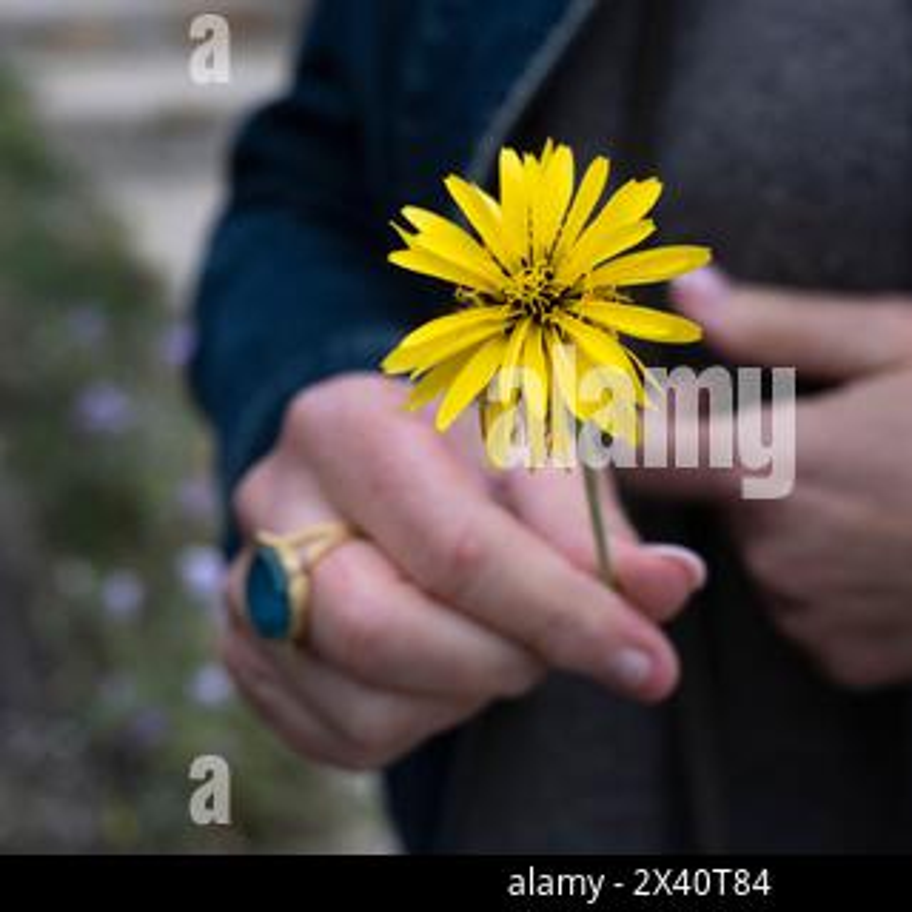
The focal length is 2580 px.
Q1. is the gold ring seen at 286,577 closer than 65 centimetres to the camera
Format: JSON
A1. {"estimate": true}

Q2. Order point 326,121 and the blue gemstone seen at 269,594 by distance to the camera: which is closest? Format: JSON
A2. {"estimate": "blue gemstone seen at 269,594"}

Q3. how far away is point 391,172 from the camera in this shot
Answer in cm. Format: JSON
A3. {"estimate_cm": 49.8}

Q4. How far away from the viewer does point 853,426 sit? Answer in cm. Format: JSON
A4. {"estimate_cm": 46.1}

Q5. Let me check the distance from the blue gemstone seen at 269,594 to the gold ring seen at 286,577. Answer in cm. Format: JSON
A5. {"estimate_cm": 0.7}

